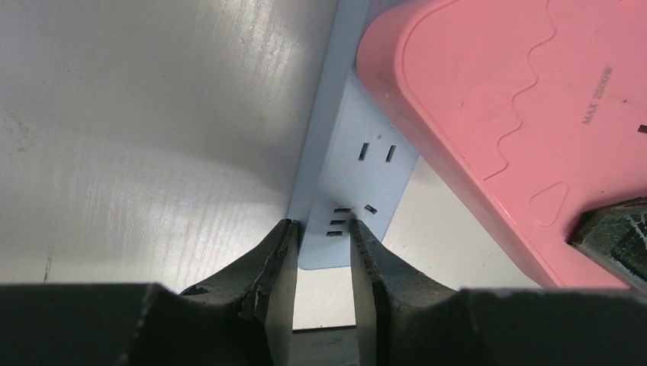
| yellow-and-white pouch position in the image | Not found |
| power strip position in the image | (352, 171) |
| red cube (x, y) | Not in this picture |
